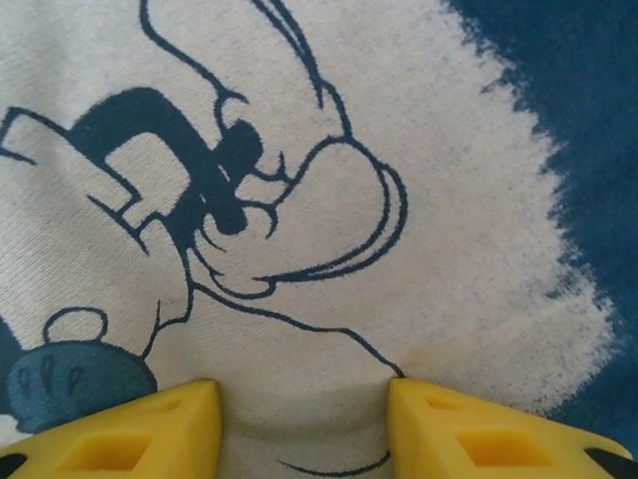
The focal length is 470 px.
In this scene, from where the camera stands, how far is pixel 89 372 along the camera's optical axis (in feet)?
0.28

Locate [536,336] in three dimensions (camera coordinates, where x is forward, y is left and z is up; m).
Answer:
(0.082, -0.038, -0.017)

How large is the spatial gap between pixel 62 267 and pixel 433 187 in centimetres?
6.6

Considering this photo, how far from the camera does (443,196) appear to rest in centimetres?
7.9

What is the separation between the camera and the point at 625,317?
0.08 meters

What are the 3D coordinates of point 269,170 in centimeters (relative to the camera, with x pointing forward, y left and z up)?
(7.7, 0.8, 1.2)

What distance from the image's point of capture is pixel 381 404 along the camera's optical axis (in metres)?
0.09

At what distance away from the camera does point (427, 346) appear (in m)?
0.08

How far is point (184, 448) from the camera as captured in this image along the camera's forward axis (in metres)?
0.07

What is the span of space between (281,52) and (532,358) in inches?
2.61

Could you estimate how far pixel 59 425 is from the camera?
0.08m

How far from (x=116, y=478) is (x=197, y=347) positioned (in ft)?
0.09

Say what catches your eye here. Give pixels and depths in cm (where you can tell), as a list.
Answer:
- navy t-shirt [543, 120]
- white printed graphic [249, 204]: 7.9 cm

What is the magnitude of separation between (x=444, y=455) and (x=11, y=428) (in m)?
0.08

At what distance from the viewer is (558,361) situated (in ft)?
0.27
